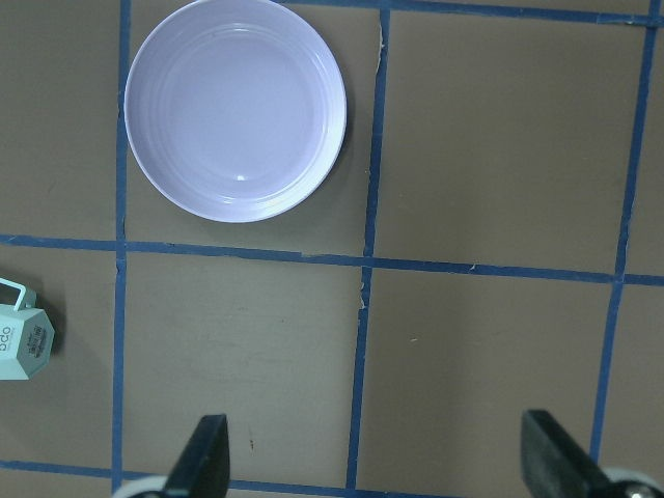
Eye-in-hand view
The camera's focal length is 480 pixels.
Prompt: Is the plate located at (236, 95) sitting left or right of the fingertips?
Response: left

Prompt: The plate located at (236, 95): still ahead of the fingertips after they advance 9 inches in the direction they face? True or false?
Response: True.

